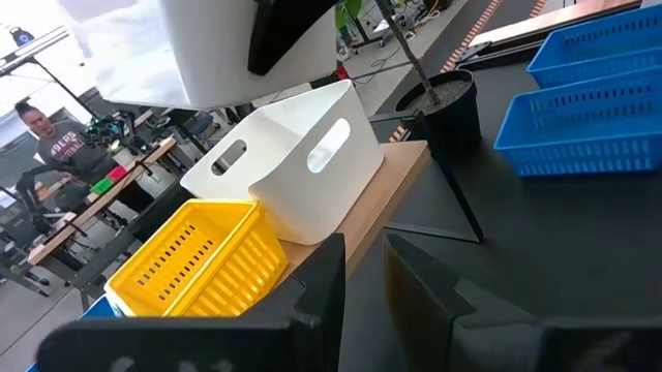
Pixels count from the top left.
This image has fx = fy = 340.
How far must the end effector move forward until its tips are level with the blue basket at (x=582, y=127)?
In the pointing direction, the distance still to close between the jaws and the blue basket at (x=582, y=127) is 318 millimeters.
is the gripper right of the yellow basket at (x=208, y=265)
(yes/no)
Yes.
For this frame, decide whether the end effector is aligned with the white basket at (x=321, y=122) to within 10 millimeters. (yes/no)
No.
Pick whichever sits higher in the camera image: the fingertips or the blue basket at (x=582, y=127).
The blue basket at (x=582, y=127) is higher in the camera image.
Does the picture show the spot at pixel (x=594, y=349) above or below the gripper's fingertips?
The spot at pixel (x=594, y=349) appears below the gripper's fingertips in the picture.
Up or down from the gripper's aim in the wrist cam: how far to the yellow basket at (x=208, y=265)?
To bring the jaws onto the yellow basket at (x=208, y=265) vertically in the wrist view, the gripper should travel 73 millimeters down.
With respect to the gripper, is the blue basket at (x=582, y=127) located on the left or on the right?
To center on the blue basket at (x=582, y=127), the arm must translate right.
